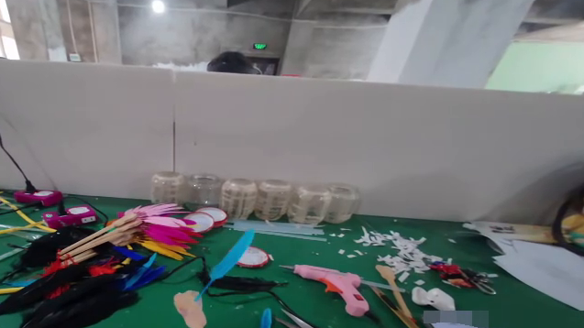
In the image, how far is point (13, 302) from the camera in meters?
0.255

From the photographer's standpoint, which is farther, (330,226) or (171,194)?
(330,226)

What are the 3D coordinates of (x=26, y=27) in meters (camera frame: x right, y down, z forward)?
(-3.095, -2.170, 3.224)

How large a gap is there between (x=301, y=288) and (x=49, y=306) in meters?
0.367

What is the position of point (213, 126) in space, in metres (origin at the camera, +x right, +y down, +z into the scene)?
(-0.181, -0.111, 0.681)

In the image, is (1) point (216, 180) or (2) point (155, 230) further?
(1) point (216, 180)

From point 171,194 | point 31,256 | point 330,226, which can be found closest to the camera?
point 31,256

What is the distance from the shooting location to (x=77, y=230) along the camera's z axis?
44.1 cm

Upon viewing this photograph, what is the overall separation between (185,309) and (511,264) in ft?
2.175

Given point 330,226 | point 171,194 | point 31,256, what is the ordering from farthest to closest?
1. point 330,226
2. point 171,194
3. point 31,256

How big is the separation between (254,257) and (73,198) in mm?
542

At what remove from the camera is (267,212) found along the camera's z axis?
2.223 ft

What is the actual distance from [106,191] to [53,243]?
1.044 ft

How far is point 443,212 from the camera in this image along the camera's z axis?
3.018 ft

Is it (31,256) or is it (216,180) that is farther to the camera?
(216,180)

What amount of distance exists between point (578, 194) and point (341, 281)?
2.437ft

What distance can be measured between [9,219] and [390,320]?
752 mm

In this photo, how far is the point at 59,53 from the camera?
3.949 meters

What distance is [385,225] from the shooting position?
0.806 metres

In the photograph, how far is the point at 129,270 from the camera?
371 millimetres

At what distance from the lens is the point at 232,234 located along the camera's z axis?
0.566 meters

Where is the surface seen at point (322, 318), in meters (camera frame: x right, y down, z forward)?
(0.047, 0.279, 0.375)

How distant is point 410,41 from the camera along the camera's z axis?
217.5 cm
